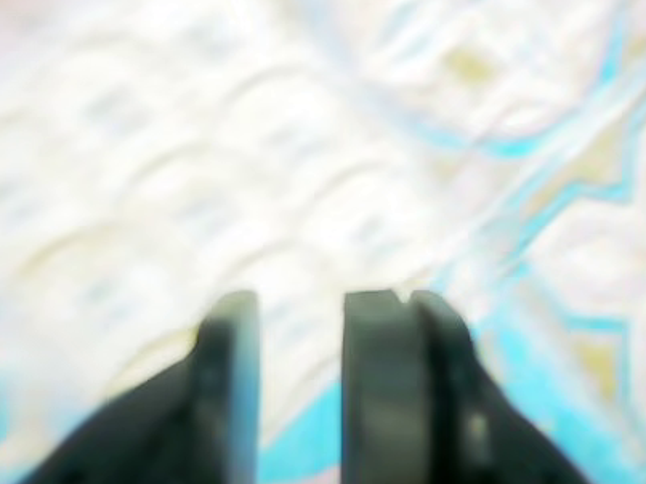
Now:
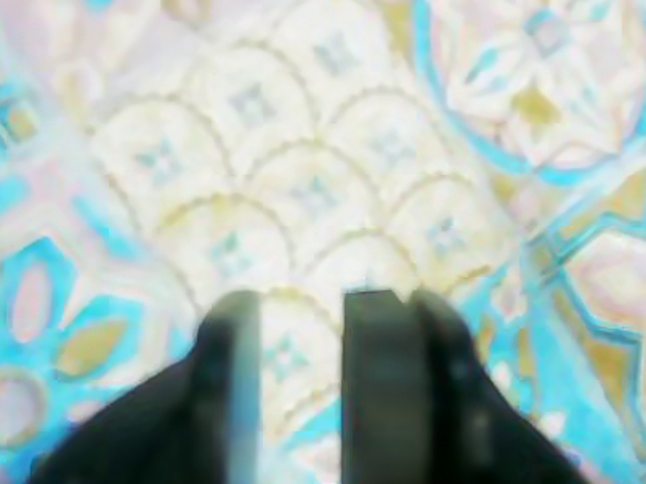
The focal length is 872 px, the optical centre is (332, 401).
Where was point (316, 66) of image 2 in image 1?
[190, 54]
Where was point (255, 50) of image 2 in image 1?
[109, 46]
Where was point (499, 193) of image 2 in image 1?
[437, 175]
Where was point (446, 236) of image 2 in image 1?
[377, 236]
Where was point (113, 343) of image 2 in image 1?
out of view
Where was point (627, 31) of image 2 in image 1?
out of view
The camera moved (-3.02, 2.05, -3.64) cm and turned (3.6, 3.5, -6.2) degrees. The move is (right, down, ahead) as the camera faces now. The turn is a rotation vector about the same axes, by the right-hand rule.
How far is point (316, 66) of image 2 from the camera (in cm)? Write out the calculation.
Match in image 1: (190, 54)
Lens distortion: small
Without the rotation = (190, 54) rotated by (-3.6, -3.5, 6.2) degrees = (174, 97)
Disparity in x = 174 - 316 = -142 px
Pixels from centre = 174 - 332 = -158 px
Depth = (focal length * move right - pixels from centre * move ahead) / disparity = (872 * (-3.02) - (-158) * (-3.64)) / (-142) = (-2633.44 - 575.12) / (-142) = -3208.56 / (-142) = 22.6 cm
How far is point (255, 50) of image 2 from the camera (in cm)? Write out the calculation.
Match in image 1: (109, 46)
Lens distortion: small
Without the rotation = (109, 46) rotated by (-3.6, -3.5, 6.2) degrees = (94, 79)
Disparity in x = 94 - 255 = -161 px
Pixels from centre = 94 - 332 = -238 px
Depth = (focal length * move right - pixels from centre * move ahead) / disparity = (872 * (-3.02) - (-238) * (-3.64)) / (-161) = (-2633.44 - 866.32) / (-161) = -3499.76 / (-161) = 21.7 cm
